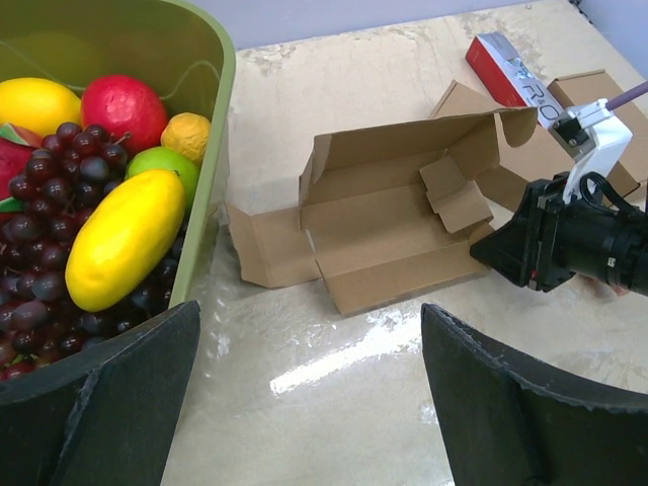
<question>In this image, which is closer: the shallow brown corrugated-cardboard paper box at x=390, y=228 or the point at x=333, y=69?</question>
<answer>The shallow brown corrugated-cardboard paper box at x=390, y=228</answer>
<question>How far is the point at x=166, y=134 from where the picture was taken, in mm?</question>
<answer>380 millimetres</answer>
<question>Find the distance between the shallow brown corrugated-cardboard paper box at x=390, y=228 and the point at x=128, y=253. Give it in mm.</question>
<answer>277 millimetres</answer>
